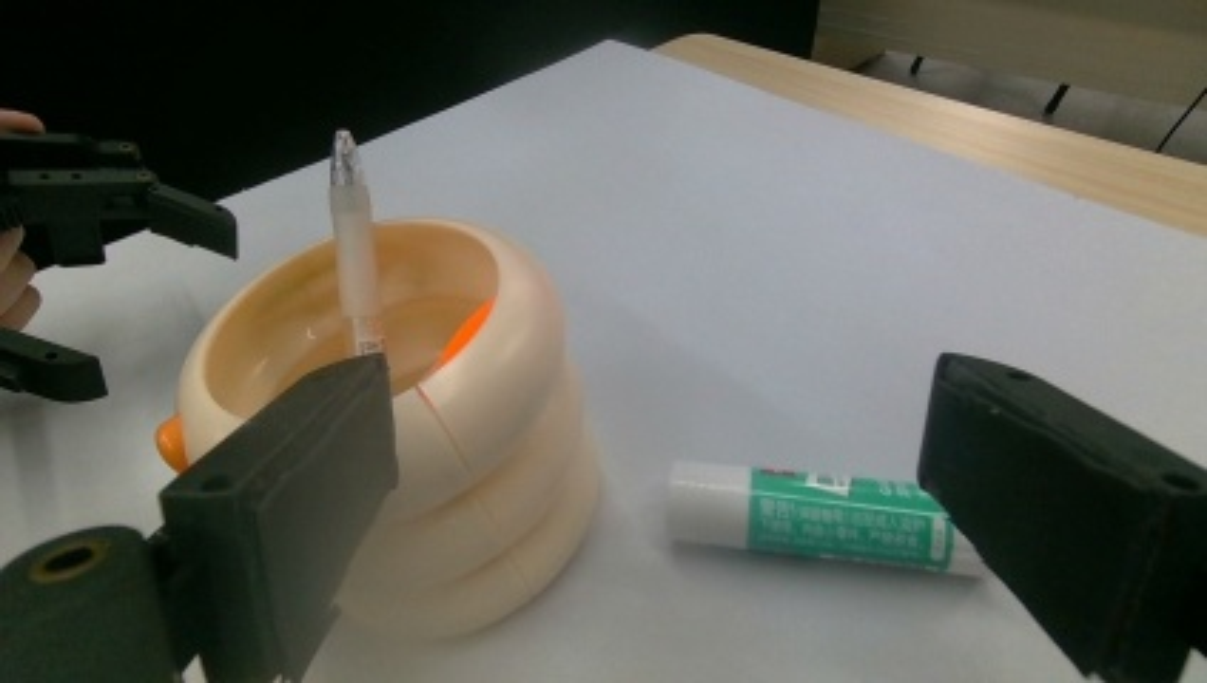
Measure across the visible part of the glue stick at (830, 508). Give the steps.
Actual span ≈ 2.3 cm
Edge pixels: (825, 556), (834, 477)
Span in the image = √((834 - 825)² + (556 - 477)²) = 80 px
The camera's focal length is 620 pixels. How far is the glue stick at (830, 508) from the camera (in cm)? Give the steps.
Distance from the camera = focal length × actual span / span in the image = 620 × 2.3 / 80 = 17.8 cm
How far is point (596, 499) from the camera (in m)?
0.222
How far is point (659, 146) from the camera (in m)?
0.401
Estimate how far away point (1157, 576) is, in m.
0.061
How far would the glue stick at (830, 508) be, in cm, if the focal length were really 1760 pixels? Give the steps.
Distance from the camera = focal length × actual span / span in the image = 1760 × 2.3 / 80 = 50.6 cm
